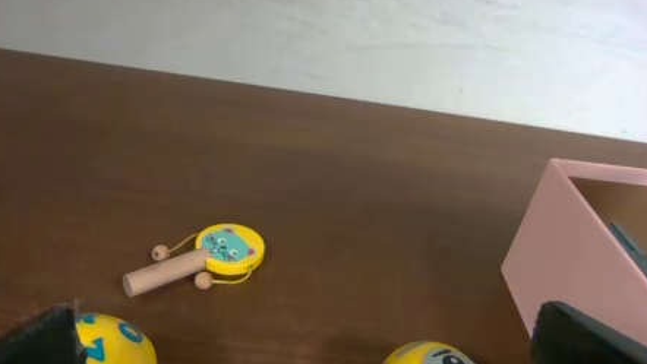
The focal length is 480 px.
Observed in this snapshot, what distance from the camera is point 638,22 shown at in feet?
1.82

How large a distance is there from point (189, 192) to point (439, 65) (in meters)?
0.36

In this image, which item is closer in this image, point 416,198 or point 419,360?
point 419,360

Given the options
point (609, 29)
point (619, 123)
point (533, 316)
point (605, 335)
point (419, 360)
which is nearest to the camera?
point (605, 335)

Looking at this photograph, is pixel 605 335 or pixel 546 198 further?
pixel 546 198

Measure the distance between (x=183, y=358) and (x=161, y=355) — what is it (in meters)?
0.01

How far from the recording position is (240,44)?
0.60 m

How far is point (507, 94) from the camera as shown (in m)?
0.61

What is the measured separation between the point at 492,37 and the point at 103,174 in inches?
18.23

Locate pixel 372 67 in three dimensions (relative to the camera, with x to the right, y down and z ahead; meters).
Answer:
(0.062, -0.146, 0.604)

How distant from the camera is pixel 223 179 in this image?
43.6 centimetres

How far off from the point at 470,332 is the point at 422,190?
0.17m

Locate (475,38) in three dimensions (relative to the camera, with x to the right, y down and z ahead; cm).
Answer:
(18.4, -17.5, 57.5)

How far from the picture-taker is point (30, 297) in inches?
11.68

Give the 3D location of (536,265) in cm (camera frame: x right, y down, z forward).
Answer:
(14.5, 5.7, 33.0)

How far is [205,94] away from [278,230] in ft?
0.89

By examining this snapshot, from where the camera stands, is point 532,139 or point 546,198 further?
point 532,139

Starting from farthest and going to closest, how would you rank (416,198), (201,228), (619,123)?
(619,123)
(416,198)
(201,228)

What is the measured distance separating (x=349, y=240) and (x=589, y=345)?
12.10 inches

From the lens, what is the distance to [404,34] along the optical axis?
1.898 feet

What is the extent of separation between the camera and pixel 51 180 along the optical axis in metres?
0.40

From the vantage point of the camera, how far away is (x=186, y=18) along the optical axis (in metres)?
0.58

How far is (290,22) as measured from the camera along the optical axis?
57.9 centimetres
